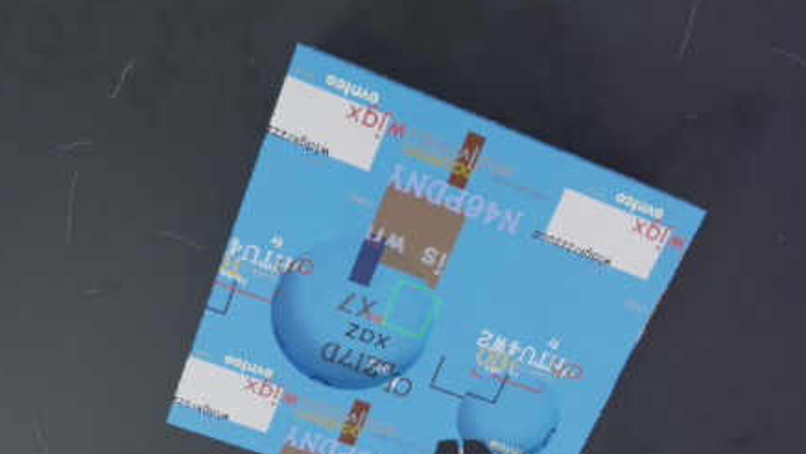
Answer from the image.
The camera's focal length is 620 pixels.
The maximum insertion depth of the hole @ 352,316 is 6 mm.
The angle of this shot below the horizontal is 76 degrees.
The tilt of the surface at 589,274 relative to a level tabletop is 0 degrees.
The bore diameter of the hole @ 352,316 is 50 mm.
